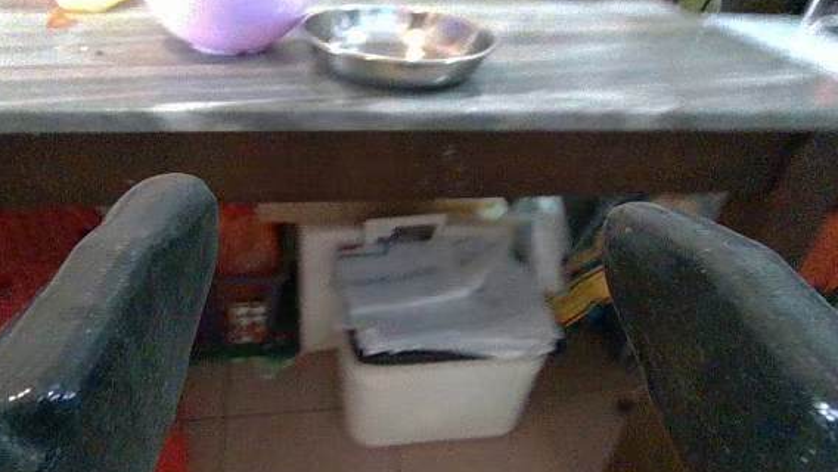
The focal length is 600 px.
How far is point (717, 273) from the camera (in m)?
0.074
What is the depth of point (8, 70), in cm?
41.5
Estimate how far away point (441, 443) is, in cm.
99.6
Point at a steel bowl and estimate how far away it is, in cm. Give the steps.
Position in the image: (390, 46)
Edges: (314, 47), (493, 47)
Span in the image = 493 - 314 = 179 px
Physical span ≈ 13.7 cm
Depth = focal length * physical span / span in the image = 600 * 13.7 / 179 = 45.9 cm
